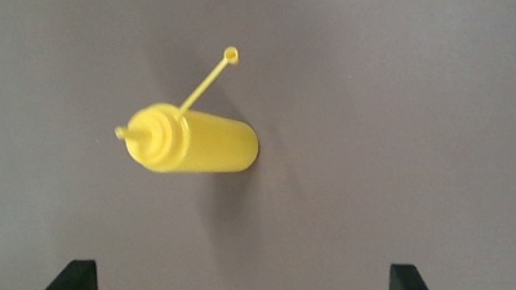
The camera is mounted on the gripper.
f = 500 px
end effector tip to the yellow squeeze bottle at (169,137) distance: 7.4 inches
